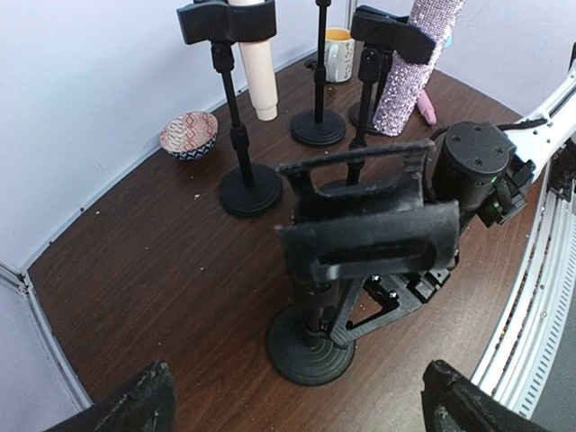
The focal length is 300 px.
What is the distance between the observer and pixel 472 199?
223 millimetres

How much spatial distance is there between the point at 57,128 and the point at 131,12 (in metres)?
0.245

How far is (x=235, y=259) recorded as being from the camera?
1.471 feet

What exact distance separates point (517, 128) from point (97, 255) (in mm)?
643

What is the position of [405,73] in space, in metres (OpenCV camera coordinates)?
(0.105, -0.145, 0.252)

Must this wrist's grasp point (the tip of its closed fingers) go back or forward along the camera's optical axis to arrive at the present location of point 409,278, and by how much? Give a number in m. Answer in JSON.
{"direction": "forward", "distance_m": 0.146}

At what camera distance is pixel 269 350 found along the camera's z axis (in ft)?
1.192

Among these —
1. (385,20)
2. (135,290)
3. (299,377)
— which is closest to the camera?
(385,20)

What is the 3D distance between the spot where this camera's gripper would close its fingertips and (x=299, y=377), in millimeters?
284

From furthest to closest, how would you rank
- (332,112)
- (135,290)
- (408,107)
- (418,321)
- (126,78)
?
(332,112) > (126,78) > (135,290) > (418,321) > (408,107)

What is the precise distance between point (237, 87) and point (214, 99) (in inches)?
2.85

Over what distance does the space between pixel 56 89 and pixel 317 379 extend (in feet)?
1.973

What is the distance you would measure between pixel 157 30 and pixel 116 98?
0.152 m

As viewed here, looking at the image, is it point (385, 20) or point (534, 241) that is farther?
point (534, 241)

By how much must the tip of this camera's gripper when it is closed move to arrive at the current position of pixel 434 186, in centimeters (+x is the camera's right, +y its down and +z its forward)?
(12.1, -8.7, 15.4)

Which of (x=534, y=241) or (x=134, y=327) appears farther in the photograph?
(x=534, y=241)

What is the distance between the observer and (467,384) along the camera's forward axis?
71mm

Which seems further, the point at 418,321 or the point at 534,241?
the point at 534,241

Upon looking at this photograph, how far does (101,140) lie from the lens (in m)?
0.498

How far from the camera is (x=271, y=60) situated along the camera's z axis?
0.290 metres

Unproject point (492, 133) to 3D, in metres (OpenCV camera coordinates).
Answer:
(0.164, -0.076, 0.209)

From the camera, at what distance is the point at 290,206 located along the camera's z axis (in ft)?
1.630

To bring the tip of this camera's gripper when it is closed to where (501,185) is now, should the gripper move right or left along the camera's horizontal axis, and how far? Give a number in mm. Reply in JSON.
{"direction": "right", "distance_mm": 201}

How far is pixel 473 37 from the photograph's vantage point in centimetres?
64.6

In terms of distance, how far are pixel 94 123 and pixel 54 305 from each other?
13.46 inches

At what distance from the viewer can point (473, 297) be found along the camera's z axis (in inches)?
15.78

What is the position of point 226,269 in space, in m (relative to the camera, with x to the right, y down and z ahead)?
(-0.104, 0.066, 0.440)
